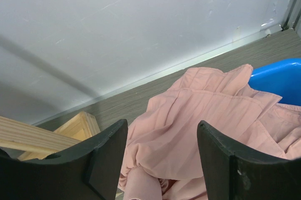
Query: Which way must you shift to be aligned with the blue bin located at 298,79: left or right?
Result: Right.
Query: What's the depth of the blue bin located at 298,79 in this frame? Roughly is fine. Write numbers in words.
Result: Thirty-one centimetres.
